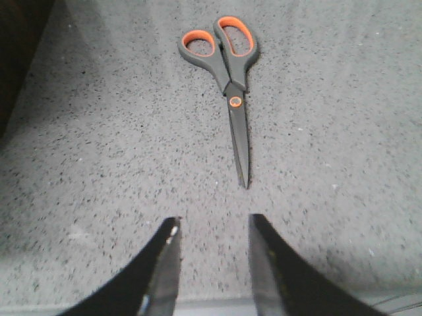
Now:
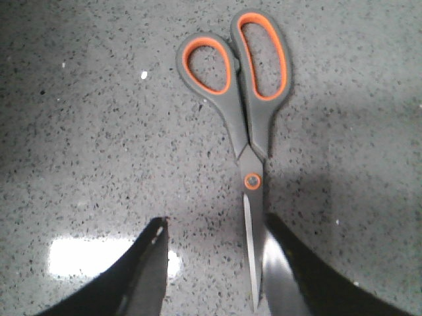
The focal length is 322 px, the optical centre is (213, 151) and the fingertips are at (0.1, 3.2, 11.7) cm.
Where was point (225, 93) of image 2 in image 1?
[211, 55]
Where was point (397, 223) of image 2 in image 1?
[352, 122]
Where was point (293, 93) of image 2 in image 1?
[260, 57]
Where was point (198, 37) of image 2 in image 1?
[191, 31]
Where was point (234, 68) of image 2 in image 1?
[217, 42]
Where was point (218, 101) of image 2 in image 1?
[207, 60]
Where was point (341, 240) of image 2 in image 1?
[310, 137]
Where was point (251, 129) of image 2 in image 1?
[232, 73]
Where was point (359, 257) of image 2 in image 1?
[326, 146]
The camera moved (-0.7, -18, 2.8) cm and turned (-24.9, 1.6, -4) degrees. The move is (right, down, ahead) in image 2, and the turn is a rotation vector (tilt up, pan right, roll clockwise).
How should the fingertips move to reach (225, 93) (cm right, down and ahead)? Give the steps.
Match in image 1: (211, 55)
Lens distortion: small
Without the rotation = (211, 55) rotated by (24.9, -1.6, 4) degrees = (214, -134)
Disparity in y = -134 - 93 = -227 px
Pixels from centre = -134 - 151 = -285 px
Depth = (focal length * move down - pixels from centre * move ahead) / disparity = (322 * (-18) - (-285) * 2.8) / (-227) = (-5796 - (-798)) / (-227) = -4998 / (-227) = 22.0 cm
Right of the camera = (x - centre x) * depth / focal length = (225 - 213) * 22.0 / 322 = 0.8 cm
Down from the camera = (y - centre y) * depth / focal length = (93 - 151) * 22.0 / 322 = -4.0 cm
From the fingertips = (right, down, depth) - fingertips = (0.8, -4.0, 22.0) - (0.1, 3.2, 11.7) = (0.7, -7.2, 10.3) cm
If I closed now, would that point be between the fingertips? no
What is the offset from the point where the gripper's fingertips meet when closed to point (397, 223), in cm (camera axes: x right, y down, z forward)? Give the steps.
Match in image 1: (352, 122)
Lens distortion: small
Without the rotation = (352, 122) rotated by (24.9, -1.6, 4) degrees = (367, -22)
Disparity in y = -22 - 223 = -245 px
Pixels from centre = -22 - 151 = -173 px
Depth = (focal length * move down - pixels from centre * move ahead) / disparity = (322 * (-18) - (-173) * 2.8) / (-245) = (-5796 - (-484.4)) / (-245) = -5311.6 / (-245) = 21.7 cm
Right of the camera = (x - centre x) * depth / focal length = (397 - 213) * 21.7 / 322 = 12.4 cm
Down from the camera = (y - centre y) * depth / focal length = (223 - 151) * 21.7 / 322 = 4.9 cm
From the fingertips = (right, down, depth) - fingertips = (12.4, 4.9, 21.7) - (0.1, 3.2, 11.7) = (12.3, 1.7, 10.0) cm
If I closed now, would that point be between the fingertips? no
